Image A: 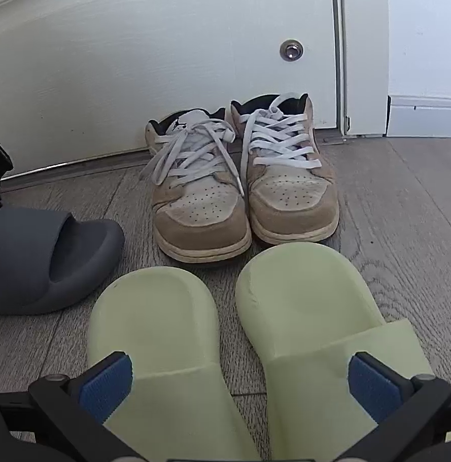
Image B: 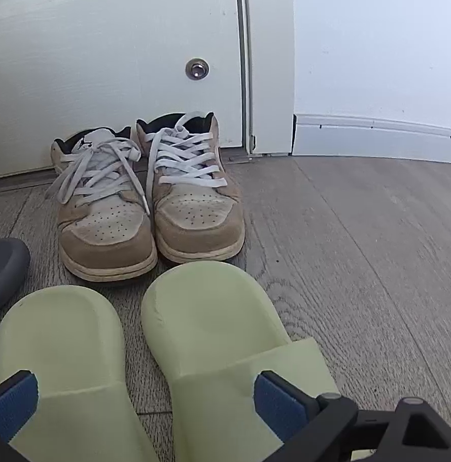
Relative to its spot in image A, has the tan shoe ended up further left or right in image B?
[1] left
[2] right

1

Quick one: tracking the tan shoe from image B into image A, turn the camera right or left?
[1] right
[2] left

1

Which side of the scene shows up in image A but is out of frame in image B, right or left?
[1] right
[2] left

2

